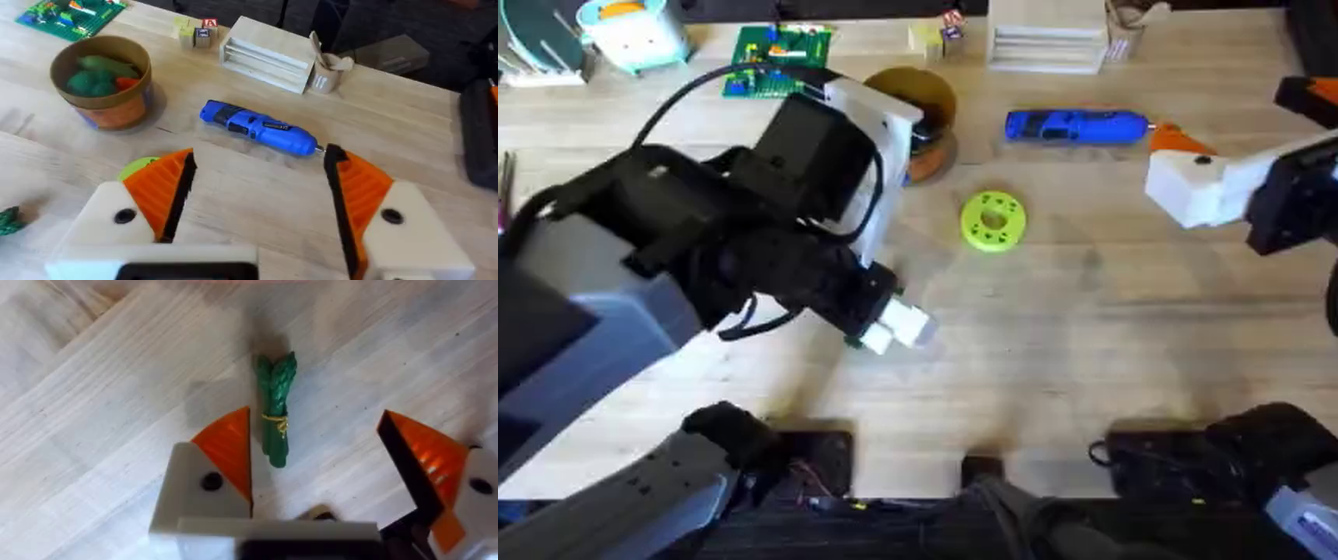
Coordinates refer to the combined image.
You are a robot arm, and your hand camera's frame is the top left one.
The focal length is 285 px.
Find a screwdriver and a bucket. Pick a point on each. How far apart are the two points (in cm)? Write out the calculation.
Screwdriver: pixel (258, 128), depth ≈ 47.3 cm
Bucket: pixel (100, 82), depth ≈ 42.0 cm
Gap across the image ≈ 24.3 cm
Depth gap = 47.3 − 42.0 = 5.3 cm
Distance = √(gap across the image² + depth gap²) = √(24.3² + 5.3²) = 24.9 cm
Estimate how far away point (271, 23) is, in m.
1.906
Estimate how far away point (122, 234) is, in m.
0.106
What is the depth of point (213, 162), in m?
0.479
